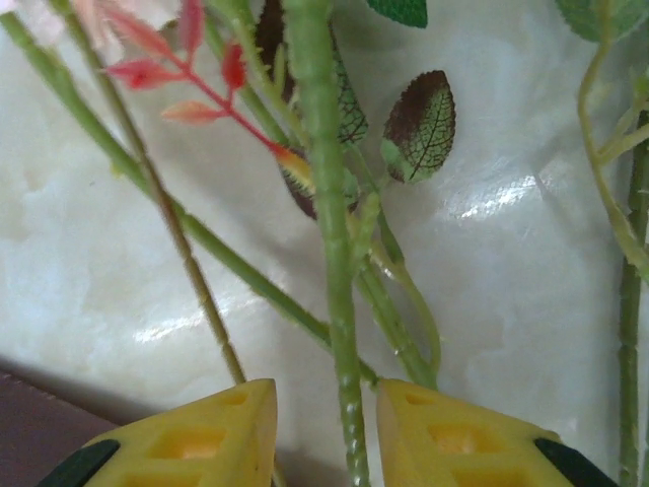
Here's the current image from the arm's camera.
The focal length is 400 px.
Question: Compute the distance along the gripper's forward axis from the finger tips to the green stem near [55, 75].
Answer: Approx. 0.062 meters

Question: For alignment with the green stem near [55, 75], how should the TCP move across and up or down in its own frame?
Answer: Left by 0.082 meters, then up by 0.067 meters

